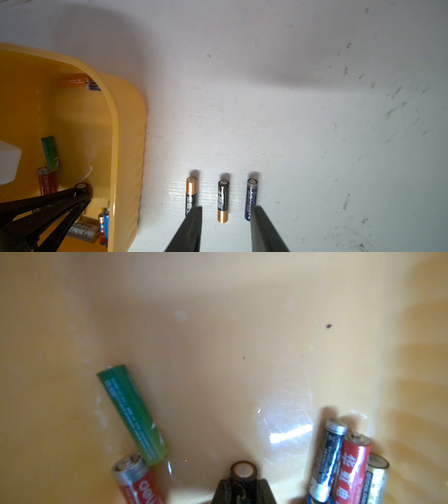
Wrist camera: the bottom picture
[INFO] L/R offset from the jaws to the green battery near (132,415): left: 1.9 in
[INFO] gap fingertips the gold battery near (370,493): 2.6 in
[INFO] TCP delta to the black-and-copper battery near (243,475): left: 0.0 in, up: 0.6 in, back: 0.2 in
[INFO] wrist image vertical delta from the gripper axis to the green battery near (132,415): up: 1.8 in
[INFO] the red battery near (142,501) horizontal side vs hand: left
